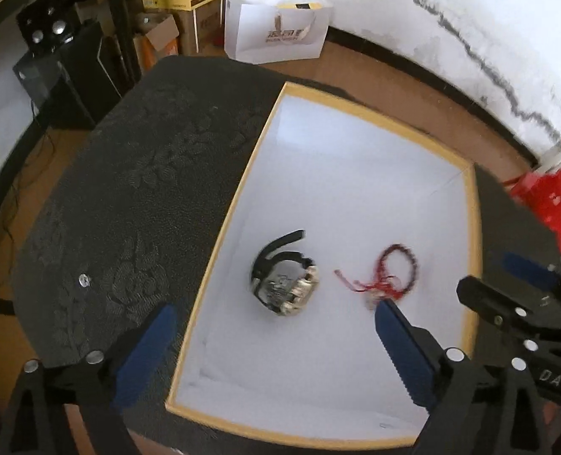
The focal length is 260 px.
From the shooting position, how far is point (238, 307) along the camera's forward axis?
10.05 inches

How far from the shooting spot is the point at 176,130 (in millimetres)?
325

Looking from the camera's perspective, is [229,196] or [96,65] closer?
[229,196]

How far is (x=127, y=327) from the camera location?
0.757ft

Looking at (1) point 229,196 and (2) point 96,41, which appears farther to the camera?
(2) point 96,41

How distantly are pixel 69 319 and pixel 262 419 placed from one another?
248 mm

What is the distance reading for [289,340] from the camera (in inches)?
9.96

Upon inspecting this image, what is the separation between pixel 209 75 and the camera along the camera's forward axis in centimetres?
37.5

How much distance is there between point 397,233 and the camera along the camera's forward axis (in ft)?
1.03

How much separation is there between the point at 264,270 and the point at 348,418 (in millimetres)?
184

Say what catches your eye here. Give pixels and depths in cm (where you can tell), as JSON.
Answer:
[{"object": "black patterned table", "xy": [124, 192], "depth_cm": 28.2}, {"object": "watch", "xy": [286, 281]}]

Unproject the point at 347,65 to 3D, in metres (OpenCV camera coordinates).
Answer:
(0.362, -0.854, 1.145)

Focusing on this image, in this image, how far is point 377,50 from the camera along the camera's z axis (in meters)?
1.16

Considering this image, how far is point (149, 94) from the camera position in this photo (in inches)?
13.46

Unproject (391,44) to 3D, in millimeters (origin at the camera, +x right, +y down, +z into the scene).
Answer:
(642, -1040, 1103)

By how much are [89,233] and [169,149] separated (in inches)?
6.00

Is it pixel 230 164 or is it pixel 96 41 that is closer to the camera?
pixel 230 164

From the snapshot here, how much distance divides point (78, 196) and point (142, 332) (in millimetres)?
301
